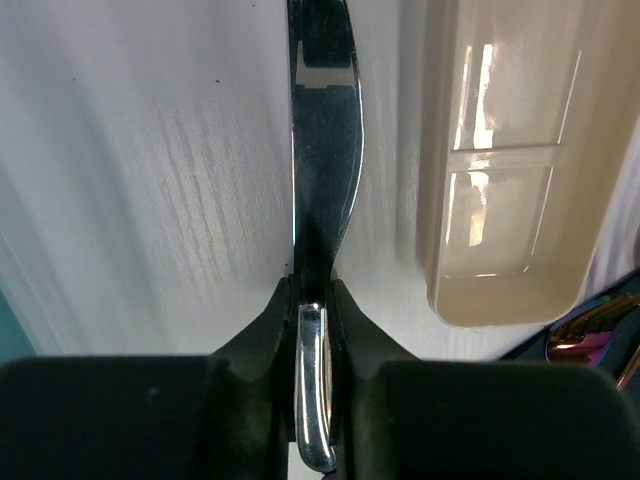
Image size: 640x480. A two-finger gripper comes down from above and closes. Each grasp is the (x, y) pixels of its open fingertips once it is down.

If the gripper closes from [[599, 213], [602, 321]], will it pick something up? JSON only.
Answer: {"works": false, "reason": "slips"}

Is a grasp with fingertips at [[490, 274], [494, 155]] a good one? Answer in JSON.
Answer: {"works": false, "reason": "misses"}

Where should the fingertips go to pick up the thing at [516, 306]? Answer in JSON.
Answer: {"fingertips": [[501, 337], [512, 241]]}

